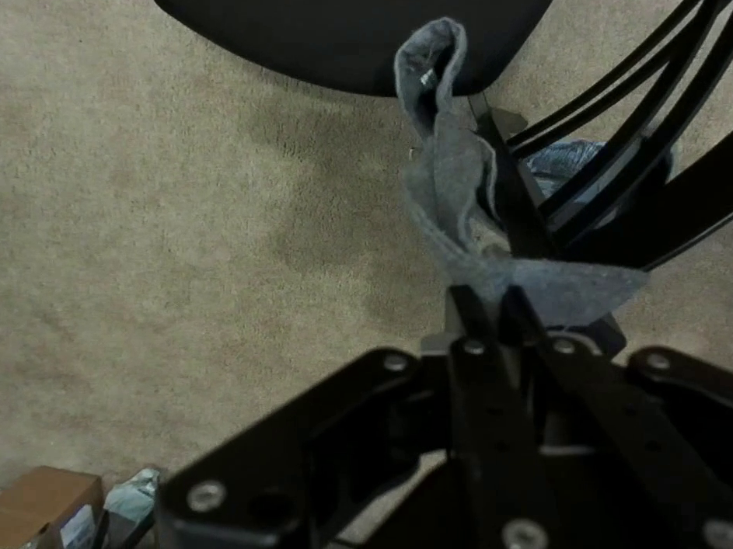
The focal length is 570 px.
the depth at the point at x=114, y=266 in centimeters? Reply in plain English. -> The depth is 138.2 cm.
Let me know the depth of the point at x=672, y=185. I need it in centimeters. Reply in plain English. -> About 25.2 cm from the camera.
What is the Euclidean distance between the seat located at x=354, y=33 and the point at x=672, y=185 in centimeters? Reply in plain English. -> My estimate is 45.6 cm.
The seat located at x=354, y=33 is how far from the camera in centimeters? Reply in plain English. -> Approximately 61.9 cm.
Which one is more in the foreground, the point at x=364, y=338 or the point at x=582, y=63? Reply in plain English. -> That would be the point at x=582, y=63.
